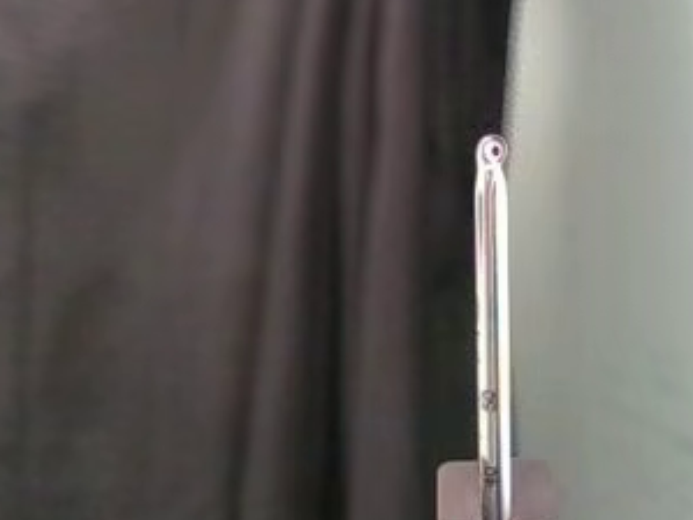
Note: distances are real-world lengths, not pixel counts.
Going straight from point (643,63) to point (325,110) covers 41cm.
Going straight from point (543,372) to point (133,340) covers 59cm.
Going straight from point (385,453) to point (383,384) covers 7cm.
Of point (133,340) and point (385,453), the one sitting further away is point (133,340).
